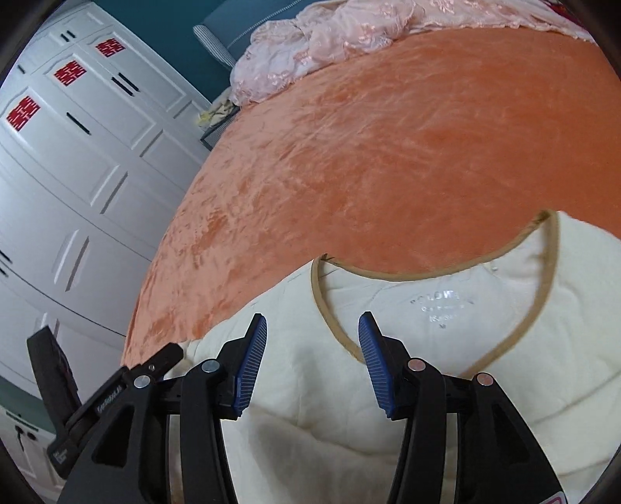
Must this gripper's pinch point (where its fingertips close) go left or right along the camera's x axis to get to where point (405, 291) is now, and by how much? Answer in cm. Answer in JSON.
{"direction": "right", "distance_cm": 6.2}

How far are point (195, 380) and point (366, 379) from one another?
0.291 feet

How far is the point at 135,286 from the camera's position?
0.912 m

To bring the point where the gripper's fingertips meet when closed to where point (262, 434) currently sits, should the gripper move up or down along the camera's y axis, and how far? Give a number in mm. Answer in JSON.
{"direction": "down", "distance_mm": 75}

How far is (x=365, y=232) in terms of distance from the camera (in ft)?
0.674

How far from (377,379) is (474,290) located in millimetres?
89

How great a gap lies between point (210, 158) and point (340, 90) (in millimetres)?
451

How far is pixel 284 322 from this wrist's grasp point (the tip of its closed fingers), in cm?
4.3

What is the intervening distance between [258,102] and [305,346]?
36.54 inches

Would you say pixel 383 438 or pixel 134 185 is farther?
pixel 134 185

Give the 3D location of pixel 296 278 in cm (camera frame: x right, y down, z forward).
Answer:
(-1.1, 1.4, 18.7)

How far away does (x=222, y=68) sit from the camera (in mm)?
1097

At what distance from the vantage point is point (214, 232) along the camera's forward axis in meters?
0.377

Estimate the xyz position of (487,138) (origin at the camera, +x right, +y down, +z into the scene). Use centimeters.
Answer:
(17.8, -12.2, 17.0)

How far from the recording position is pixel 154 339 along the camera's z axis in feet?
1.079

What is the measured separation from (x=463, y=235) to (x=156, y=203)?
1326 millimetres

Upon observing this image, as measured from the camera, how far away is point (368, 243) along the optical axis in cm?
19.9

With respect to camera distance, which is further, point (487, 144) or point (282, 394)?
point (487, 144)

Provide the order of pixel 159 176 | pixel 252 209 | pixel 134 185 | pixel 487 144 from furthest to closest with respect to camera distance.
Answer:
1. pixel 159 176
2. pixel 134 185
3. pixel 252 209
4. pixel 487 144

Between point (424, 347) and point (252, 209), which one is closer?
point (424, 347)

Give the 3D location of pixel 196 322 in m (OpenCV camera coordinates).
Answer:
(-0.149, 0.081, 0.282)

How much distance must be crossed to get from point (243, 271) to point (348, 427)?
21.3 centimetres

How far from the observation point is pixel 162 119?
42.26 inches

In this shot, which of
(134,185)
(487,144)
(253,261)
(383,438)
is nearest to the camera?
(383,438)

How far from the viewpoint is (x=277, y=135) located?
452mm

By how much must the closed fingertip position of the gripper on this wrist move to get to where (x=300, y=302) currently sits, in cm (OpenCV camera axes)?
(-0.9, -0.6, 4.2)

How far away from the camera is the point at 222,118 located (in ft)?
3.811
